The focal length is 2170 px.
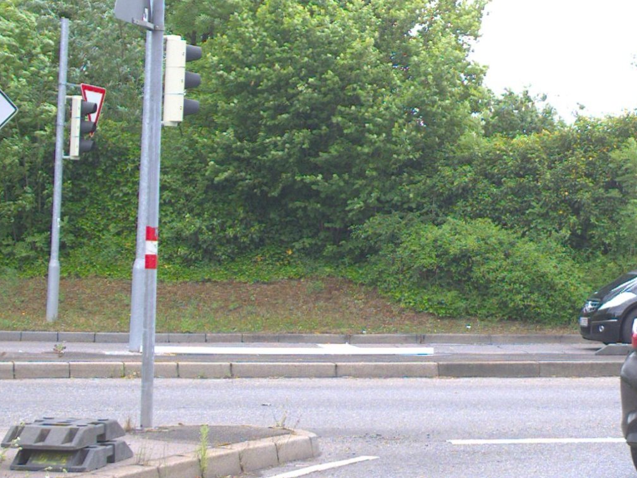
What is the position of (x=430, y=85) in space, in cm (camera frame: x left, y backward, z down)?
(-167, -3248, -230)

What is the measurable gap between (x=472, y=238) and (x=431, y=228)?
0.86m

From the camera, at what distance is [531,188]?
32.3m

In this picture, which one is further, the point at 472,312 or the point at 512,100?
the point at 512,100

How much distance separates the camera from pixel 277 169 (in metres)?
32.8

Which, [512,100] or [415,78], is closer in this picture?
[415,78]

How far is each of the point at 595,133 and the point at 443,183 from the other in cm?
240

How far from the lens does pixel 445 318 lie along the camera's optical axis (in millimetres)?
31358

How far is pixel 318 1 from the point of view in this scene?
32591mm

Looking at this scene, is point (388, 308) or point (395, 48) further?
point (395, 48)

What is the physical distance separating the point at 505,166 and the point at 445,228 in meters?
1.57

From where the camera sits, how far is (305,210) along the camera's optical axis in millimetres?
33421

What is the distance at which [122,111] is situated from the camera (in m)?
31.2

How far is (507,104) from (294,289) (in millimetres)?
5078

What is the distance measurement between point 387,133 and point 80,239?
4.95m

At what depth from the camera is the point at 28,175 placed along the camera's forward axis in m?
32.4

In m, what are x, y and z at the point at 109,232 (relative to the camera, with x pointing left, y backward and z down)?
(3.19, -33.26, -0.10)

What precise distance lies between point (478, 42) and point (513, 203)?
10.6 ft

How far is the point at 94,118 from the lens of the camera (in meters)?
30.8

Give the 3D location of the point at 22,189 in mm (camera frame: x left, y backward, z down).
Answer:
(4389, -32353, -724)

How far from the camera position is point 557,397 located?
19.1 metres
